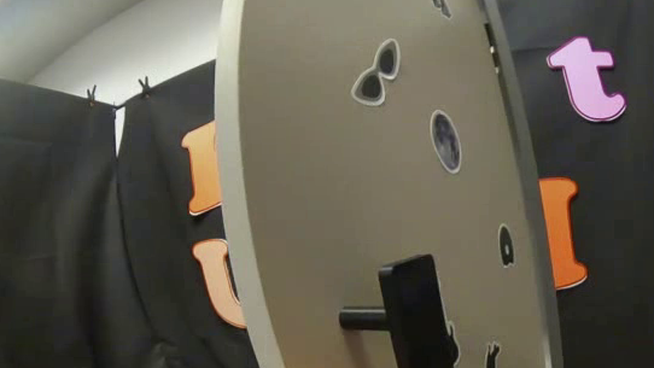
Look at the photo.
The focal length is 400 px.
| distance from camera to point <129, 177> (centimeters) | 124.7 |
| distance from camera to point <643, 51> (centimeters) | 86.9 |
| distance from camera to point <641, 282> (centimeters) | 78.5 |
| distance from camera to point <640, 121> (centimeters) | 85.2 |
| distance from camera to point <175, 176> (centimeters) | 116.6 |
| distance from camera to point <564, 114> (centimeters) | 95.2 |
